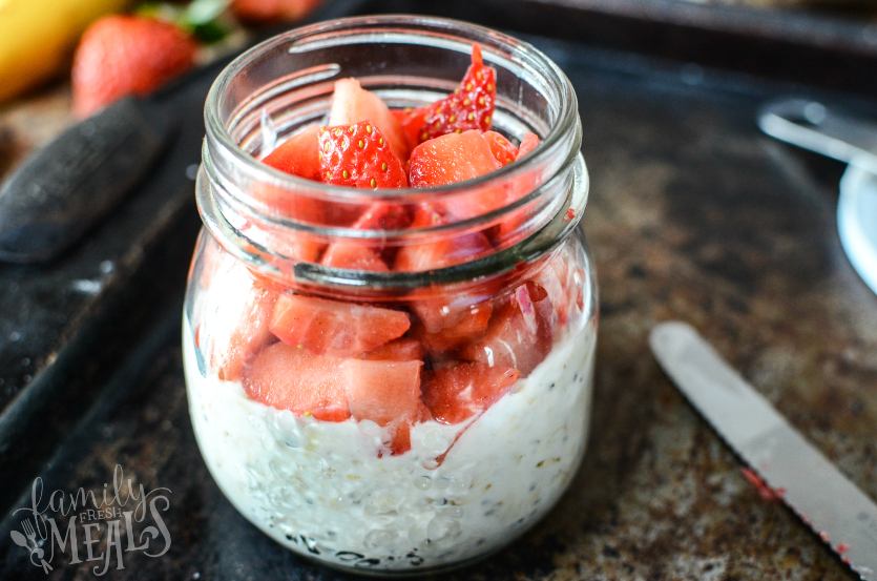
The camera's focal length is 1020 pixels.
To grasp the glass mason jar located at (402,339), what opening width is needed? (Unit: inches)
approximately 3.1 inches
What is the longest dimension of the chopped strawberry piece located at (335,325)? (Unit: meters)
approximately 0.025 meters
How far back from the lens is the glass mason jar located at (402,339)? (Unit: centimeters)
approximately 18.8 centimeters
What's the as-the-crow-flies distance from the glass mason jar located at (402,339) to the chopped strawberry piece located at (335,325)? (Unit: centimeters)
approximately 1.3 centimeters
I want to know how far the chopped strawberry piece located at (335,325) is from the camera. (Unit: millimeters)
approximately 187 millimeters
